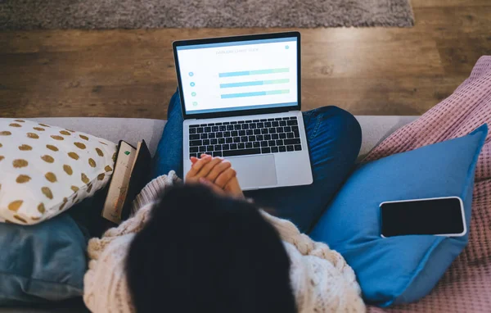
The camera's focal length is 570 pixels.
From the viewpoint of this photo, the blue pillow at (401, 252) is 101 centimeters away.
From the viewpoint of this photo, the smartphone is 105 centimeters away.
From the viewpoint of this photo, the laptop is 133 centimeters away.
From the viewpoint of this photo, the laptop keyboard is 132 centimeters away.
